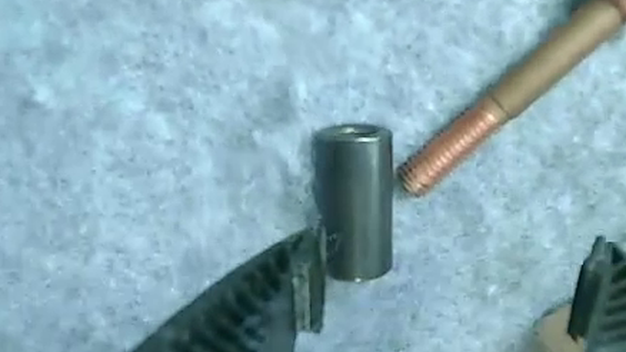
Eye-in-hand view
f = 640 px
need width of the short black sleeve
[inches]
Answer: 0.7 inches
I'd like the distance from the camera to the short black sleeve.
(a) 2.7 inches
(b) 5.8 inches
Answer: (b) 5.8 inches
Next: overall length of the short black sleeve.
(a) 1.4 inches
(b) 2.8 inches
Answer: (a) 1.4 inches
Give the depth of the bolt relative to the camera.
(a) 3.8 inches
(b) 2.4 inches
(c) 9.5 inches
(d) 6.0 inches
Answer: (d) 6.0 inches
